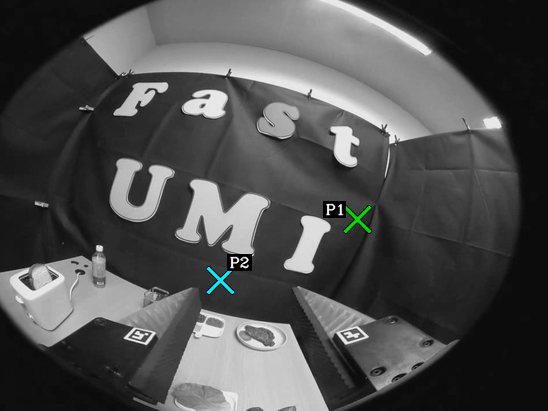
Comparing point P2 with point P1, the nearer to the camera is point P2.
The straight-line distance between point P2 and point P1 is seven hundred thirty-one millimetres.
